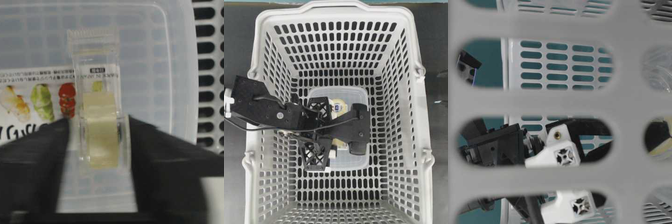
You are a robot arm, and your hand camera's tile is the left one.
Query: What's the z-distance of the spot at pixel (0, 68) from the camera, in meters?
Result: Roughly 0.179 meters.
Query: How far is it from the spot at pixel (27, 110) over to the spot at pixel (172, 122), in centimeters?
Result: Around 9.3 centimeters.
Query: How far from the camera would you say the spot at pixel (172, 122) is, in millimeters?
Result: That's 194 millimeters.
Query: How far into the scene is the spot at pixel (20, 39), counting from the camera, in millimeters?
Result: I'd say 177 millimeters.
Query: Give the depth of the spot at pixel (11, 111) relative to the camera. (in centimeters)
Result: It's about 18.2 centimeters away.
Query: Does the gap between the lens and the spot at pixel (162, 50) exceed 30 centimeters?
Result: Nope.
